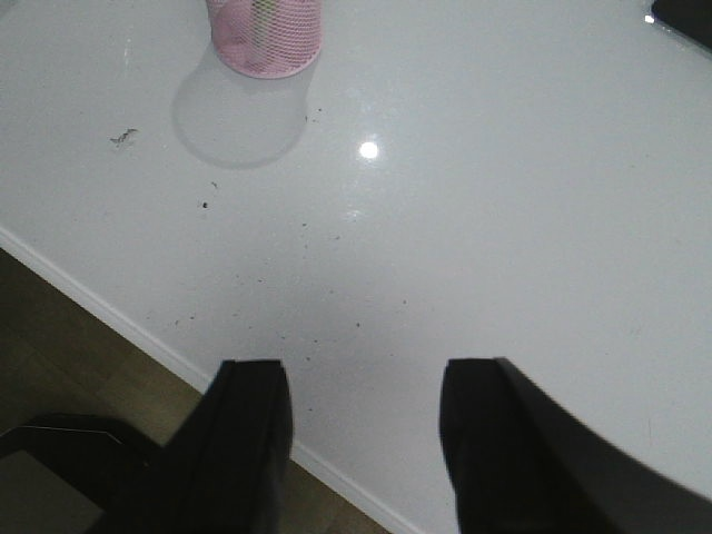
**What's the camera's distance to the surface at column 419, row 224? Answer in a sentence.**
The surface at column 419, row 224 lies at roughly 36.8 centimeters from the camera.

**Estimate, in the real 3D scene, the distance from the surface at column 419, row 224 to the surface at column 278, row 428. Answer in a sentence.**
Measured in 3D, the distance from the surface at column 419, row 224 to the surface at column 278, row 428 is 28.1 centimeters.

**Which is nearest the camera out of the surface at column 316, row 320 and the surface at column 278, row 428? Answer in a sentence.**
Depth-wise, of the surface at column 316, row 320 and the surface at column 278, row 428, the nearer is the surface at column 278, row 428.

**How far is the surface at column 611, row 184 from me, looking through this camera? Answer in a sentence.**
The camera sees the surface at column 611, row 184 at a depth of 39.2 centimeters.

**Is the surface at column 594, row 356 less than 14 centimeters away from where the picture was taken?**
Nope

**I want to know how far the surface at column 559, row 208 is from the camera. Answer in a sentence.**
The depth of the surface at column 559, row 208 is 38.1 centimeters.

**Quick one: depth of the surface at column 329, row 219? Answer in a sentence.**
The depth of the surface at column 329, row 219 is 36.4 centimeters.

